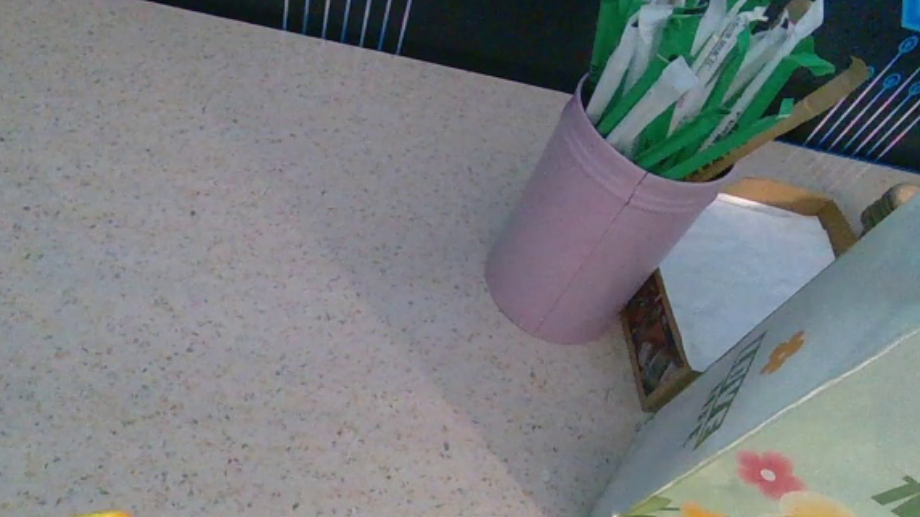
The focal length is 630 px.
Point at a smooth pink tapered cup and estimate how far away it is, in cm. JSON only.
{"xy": [595, 223], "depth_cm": 36.0}
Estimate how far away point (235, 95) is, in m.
0.509
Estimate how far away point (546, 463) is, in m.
0.389
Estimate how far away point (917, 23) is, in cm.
63.6
